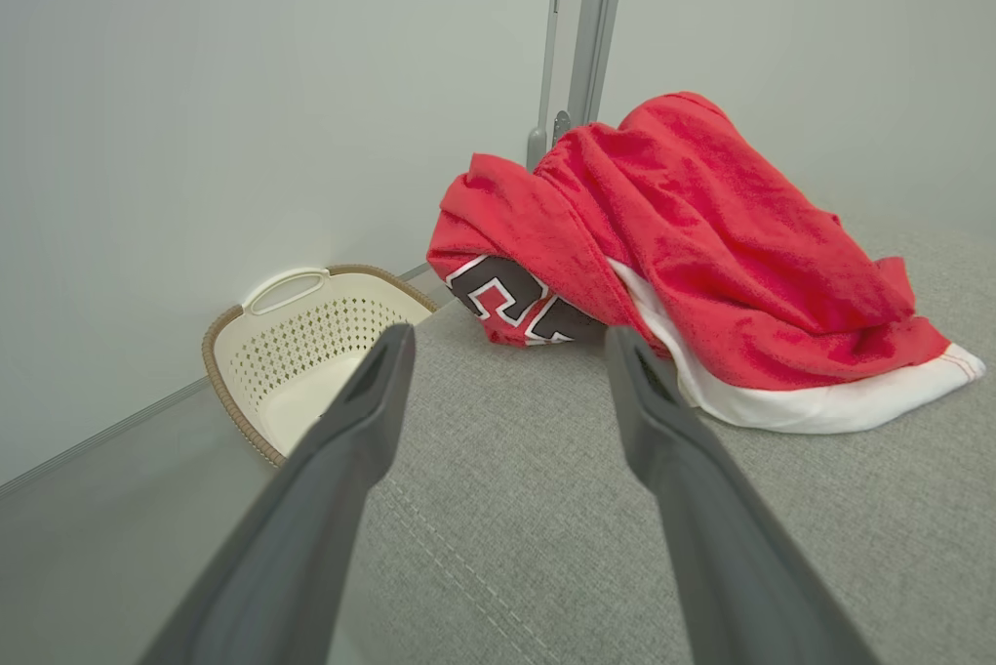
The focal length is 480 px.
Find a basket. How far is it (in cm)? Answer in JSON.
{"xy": [285, 347], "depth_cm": 64.9}
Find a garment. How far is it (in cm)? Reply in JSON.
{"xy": [662, 236], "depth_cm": 20.6}
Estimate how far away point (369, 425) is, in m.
0.078
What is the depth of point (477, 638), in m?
0.179
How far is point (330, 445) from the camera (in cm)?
7.4
